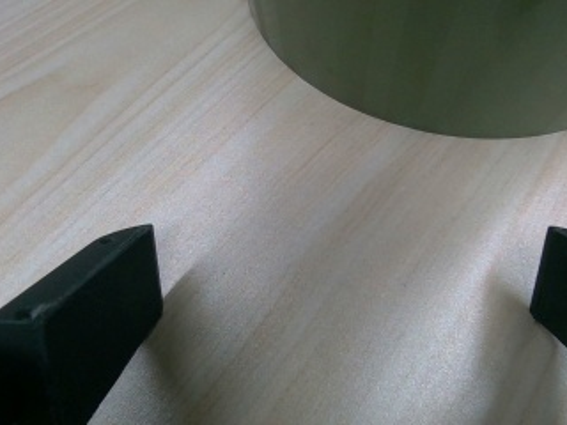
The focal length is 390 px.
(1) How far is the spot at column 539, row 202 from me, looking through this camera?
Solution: It's about 4 inches away.
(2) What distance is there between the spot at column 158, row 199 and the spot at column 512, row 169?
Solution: It comes to 4 inches.
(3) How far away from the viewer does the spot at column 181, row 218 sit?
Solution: The spot at column 181, row 218 sits about 4 inches away.
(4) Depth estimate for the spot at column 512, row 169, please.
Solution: It's roughly 4 inches from the lens.
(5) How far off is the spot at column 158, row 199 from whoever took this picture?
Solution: Close to 4 inches.
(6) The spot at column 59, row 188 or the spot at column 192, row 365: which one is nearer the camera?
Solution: The closer one is the spot at column 192, row 365.
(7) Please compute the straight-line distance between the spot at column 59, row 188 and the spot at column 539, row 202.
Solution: Straight line: 6 inches.
